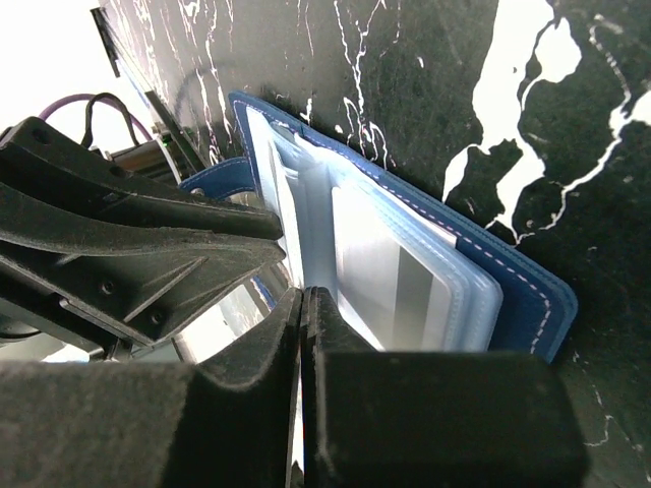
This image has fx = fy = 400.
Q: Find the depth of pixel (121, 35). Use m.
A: 0.445
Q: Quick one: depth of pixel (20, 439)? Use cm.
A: 2.9
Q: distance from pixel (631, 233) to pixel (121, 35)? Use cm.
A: 52.8
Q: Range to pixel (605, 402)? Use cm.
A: 8.2
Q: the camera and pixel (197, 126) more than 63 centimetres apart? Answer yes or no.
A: no
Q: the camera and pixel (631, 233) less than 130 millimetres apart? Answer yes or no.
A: yes
